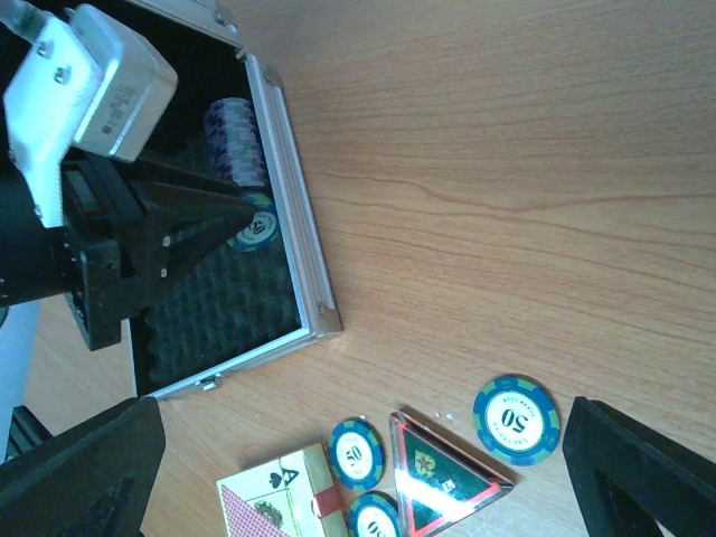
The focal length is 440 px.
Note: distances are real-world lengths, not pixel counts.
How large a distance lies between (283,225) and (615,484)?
0.725 ft

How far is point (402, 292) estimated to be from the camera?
0.25 meters

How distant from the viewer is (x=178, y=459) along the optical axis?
1.198ft

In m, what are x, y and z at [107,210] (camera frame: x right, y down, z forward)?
(-0.101, -0.023, 0.175)

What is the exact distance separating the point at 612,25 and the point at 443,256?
0.13 meters

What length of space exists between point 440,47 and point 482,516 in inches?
9.75

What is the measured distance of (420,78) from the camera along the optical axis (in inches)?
9.96

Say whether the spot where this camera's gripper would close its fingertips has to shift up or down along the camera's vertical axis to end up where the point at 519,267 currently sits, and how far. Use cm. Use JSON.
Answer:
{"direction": "up", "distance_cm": 3.4}

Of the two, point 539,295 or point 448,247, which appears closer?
point 539,295

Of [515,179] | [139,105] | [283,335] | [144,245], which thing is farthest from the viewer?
[283,335]

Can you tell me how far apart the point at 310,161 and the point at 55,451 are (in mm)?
256

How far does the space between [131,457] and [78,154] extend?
0.521 ft

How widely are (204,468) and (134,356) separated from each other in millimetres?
109

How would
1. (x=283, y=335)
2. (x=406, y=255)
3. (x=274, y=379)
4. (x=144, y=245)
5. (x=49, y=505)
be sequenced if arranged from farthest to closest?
1. (x=274, y=379)
2. (x=283, y=335)
3. (x=406, y=255)
4. (x=144, y=245)
5. (x=49, y=505)

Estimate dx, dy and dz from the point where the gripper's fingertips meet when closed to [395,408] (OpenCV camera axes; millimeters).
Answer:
(20, 45, 149)

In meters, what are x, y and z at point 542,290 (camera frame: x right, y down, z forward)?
(0.085, 0.010, 0.202)

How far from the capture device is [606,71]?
19.3 centimetres

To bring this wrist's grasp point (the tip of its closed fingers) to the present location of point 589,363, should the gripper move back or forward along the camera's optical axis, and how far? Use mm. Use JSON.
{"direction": "forward", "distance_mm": 93}

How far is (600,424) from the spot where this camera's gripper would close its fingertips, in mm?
47

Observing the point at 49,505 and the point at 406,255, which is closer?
the point at 49,505

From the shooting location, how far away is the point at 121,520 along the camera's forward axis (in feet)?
0.26

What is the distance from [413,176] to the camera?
9.84 inches

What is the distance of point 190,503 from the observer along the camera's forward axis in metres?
0.35

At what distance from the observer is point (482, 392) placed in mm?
212

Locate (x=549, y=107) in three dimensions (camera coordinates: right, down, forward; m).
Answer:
(0.091, -0.076, 0.207)

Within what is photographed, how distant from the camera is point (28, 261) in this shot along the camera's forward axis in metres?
0.17
